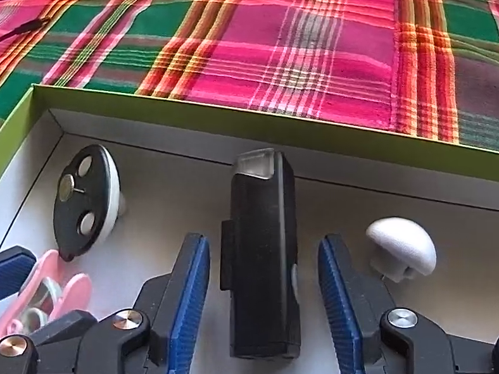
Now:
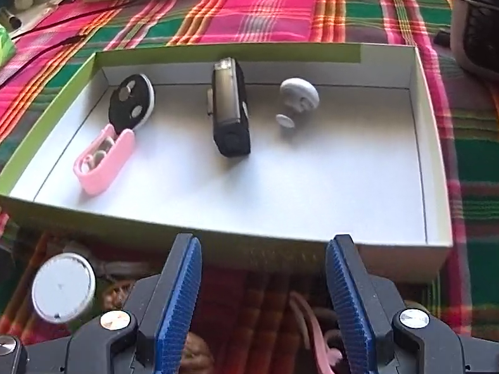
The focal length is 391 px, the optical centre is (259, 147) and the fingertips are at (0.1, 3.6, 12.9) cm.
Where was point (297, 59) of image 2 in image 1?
[393, 159]
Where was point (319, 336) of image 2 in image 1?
out of view
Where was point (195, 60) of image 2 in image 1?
[201, 128]
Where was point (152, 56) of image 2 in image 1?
[122, 102]
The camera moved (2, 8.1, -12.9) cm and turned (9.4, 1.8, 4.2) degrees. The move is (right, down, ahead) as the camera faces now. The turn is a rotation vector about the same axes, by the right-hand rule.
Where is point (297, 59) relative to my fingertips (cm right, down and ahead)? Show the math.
Same point in image 1: (393, 159)
Lens distortion: small
Corrected for the turn = (393, 159) rotated by (-9.4, -1.8, -4.2) degrees = (384, 214)
Shift in y = 214 - 59 = 155 px
Pixels from centre = 214 - 147 = 67 px
Depth = (focal length * move down - pixels from centre * move ahead) / shift = (391 * 8.1 - 67 * (-12.9)) / 155 = (3167.1 - (-864.3)) / 155 = 4031.4 / 155 = 26.0 cm
Right of the camera ~ 2.5 cm
Down from the camera ~ -6.0 cm
Offset = (right, down, depth) - fingertips = (2.5, -6.0, 26.0) - (0.1, 3.6, 12.9) = (2.4, -9.6, 13.1) cm
Between the fingers? no
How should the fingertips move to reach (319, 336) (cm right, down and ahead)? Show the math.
Same point in image 1: out of view, so can't triangulate
Depth by eye ~ 13.7 cm
Right of the camera ~ 2.3 cm
Down from the camera ~ 7.3 cm
Offset = (right, down, depth) - fingertips = (2.3, 7.3, 13.7) - (0.1, 3.6, 12.9) = (2.2, 3.7, 0.8) cm
Between the fingers? no
